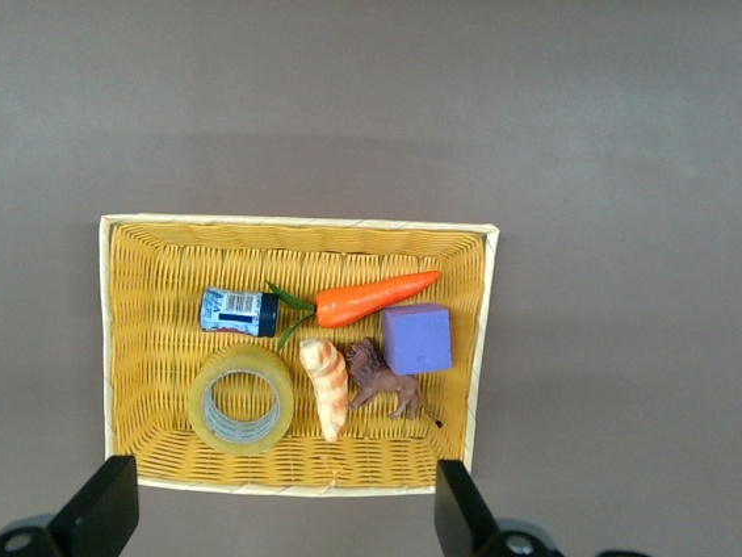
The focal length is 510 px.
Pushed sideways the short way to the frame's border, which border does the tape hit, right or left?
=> left
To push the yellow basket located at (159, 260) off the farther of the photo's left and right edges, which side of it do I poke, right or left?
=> left
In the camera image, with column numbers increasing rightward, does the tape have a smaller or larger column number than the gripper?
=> smaller
